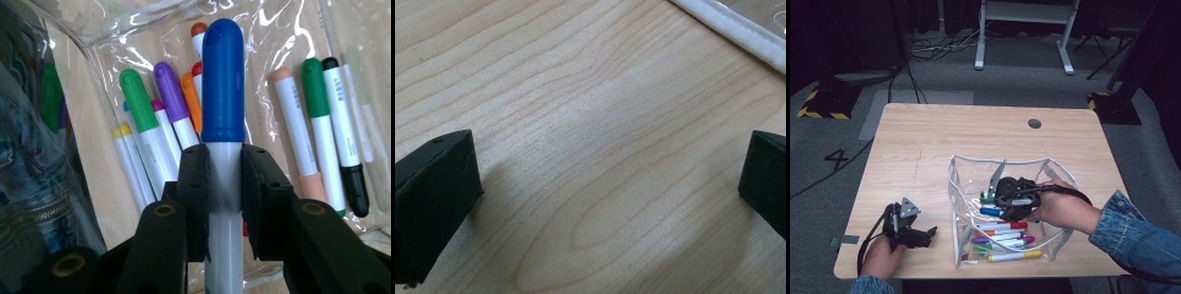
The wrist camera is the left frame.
> Where along the depth axis is the spot at column 41, row 128, counting from the camera? (in centimeters)
About 24.4 cm from the camera.
> From the blue-capped marker at column 222, row 92, how far is the spot at column 87, row 50? (in centimeters)
I'd say 15.5 cm.
> what is distance of the blue-capped marker at column 222, row 92 to the camera
(in centimeters)
10.7 cm from the camera.
